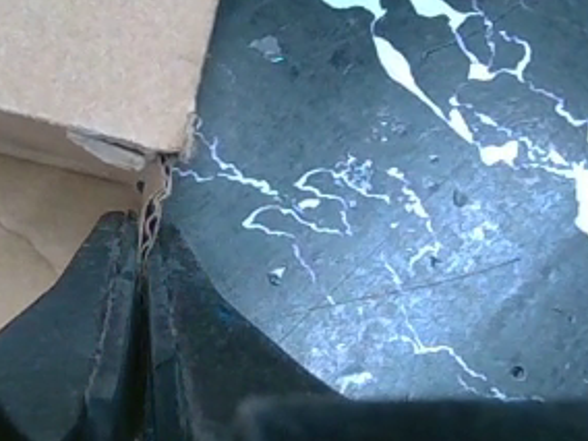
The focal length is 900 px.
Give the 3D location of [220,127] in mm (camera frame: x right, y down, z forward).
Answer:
(-15, -19, 180)

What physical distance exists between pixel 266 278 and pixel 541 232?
0.06 metres

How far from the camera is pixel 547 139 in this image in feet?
0.63

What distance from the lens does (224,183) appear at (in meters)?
0.18

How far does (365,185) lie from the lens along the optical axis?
0.607ft

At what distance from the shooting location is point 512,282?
19.0 centimetres

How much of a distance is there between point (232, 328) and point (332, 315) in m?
0.09

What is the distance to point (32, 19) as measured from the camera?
0.386 ft

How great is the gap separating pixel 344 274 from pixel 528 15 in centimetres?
6.6

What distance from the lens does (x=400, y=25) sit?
186 millimetres

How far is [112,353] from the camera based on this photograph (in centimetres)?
9.0

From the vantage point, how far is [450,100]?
18.8 cm

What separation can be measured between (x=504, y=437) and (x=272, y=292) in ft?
0.48

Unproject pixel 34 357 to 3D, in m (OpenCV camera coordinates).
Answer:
(-0.025, 0.013, 0.085)

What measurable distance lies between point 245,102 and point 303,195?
0.02 m

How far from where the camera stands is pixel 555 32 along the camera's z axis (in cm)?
19.2

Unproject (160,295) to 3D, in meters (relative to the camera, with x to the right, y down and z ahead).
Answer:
(-0.016, 0.009, 0.107)

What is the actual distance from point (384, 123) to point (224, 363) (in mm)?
107
